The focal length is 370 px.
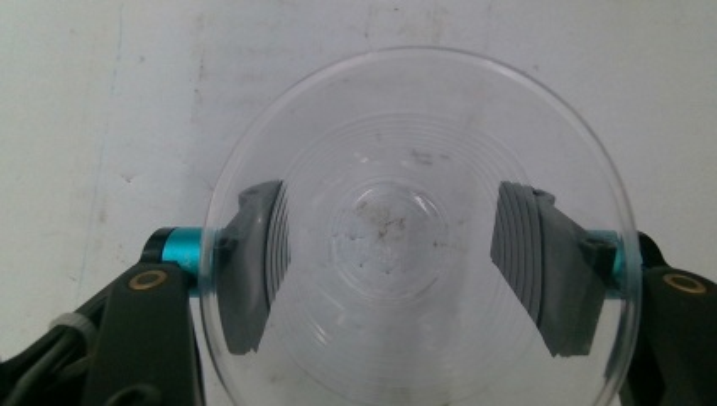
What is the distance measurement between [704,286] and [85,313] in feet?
0.38

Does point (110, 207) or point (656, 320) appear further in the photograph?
point (110, 207)

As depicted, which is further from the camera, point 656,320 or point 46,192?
point 46,192

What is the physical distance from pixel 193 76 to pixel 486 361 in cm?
16.8

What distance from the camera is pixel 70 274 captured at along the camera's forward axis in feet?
0.50

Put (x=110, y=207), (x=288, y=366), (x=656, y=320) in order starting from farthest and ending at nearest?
(x=110, y=207) → (x=288, y=366) → (x=656, y=320)

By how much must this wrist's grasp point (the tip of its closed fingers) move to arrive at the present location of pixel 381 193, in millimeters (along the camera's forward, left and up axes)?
(28, 1, 10)

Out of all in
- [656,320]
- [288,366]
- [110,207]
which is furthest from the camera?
[110,207]

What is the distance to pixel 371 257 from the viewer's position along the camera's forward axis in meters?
0.15

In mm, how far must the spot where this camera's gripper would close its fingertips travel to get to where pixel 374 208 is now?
30

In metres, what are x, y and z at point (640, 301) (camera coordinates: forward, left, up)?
(0.066, -0.051, -0.018)

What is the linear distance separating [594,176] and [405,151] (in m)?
0.07

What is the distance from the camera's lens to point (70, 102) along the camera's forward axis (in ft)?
0.52

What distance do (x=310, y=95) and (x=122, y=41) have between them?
0.09 meters

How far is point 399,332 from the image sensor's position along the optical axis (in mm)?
145

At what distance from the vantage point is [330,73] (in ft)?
0.48

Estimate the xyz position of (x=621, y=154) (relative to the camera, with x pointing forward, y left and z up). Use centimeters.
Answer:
(14.6, -10.7, 1.9)

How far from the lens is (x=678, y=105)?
0.15 m

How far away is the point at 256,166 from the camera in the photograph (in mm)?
145

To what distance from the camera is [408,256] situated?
0.15 metres

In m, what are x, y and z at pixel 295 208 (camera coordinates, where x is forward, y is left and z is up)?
(0.142, 0.024, -0.003)

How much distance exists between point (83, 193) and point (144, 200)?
0.090ft

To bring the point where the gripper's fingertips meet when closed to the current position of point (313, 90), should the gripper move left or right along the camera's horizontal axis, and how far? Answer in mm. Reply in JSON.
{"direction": "left", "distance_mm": 28}

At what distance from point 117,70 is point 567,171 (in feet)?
0.63

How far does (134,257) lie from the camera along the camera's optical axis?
152 mm

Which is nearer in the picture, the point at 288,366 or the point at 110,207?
the point at 288,366

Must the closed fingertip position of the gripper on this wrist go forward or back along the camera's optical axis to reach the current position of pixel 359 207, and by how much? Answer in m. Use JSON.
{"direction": "forward", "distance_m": 0.029}
